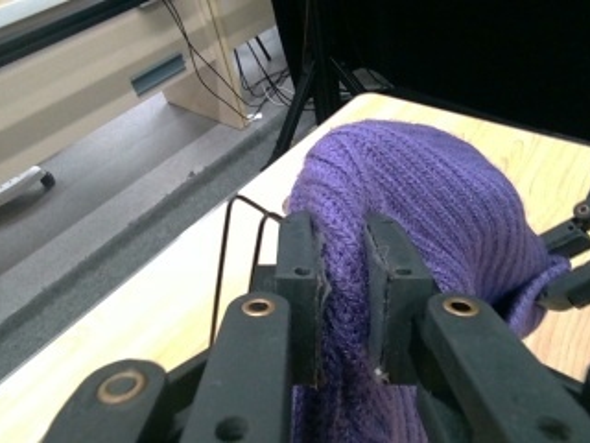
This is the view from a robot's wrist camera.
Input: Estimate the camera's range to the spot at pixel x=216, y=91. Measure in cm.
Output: From the lens, the spot at pixel x=216, y=91 is about 164.3 cm away.
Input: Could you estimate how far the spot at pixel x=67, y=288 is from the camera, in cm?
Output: Seen from the camera, the spot at pixel x=67, y=288 lies at a depth of 124.8 cm.
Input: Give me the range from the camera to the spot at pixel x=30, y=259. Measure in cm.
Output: Measured from the camera, the spot at pixel x=30, y=259 is 137.1 cm away.
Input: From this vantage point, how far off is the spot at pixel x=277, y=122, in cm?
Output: From where the picture was taken, the spot at pixel x=277, y=122 is about 171.8 cm away.
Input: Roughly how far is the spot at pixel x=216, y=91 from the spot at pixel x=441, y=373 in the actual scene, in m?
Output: The actual distance between the spot at pixel x=216, y=91 and the spot at pixel x=441, y=373 is close to 1.708 m.
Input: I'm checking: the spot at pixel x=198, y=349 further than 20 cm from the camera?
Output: Yes.
